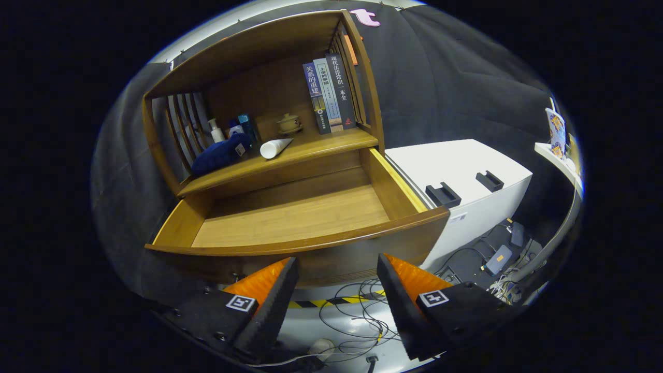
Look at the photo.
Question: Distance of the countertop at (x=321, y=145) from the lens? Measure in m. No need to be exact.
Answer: 0.33m.

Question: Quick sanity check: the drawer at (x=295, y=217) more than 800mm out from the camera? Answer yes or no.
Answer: No.

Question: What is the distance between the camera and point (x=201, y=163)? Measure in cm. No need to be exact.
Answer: 36cm.

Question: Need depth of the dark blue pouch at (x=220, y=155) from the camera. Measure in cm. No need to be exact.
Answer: 36cm.

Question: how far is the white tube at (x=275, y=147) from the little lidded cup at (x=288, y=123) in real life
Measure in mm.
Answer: 226mm.

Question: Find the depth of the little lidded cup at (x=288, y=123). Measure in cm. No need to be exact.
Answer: 49cm.

